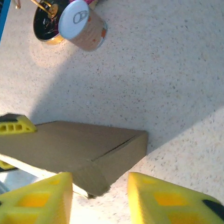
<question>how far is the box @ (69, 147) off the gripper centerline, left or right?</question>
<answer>3.6 centimetres to the left</answer>
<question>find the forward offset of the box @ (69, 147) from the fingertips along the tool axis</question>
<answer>11.5 centimetres</answer>
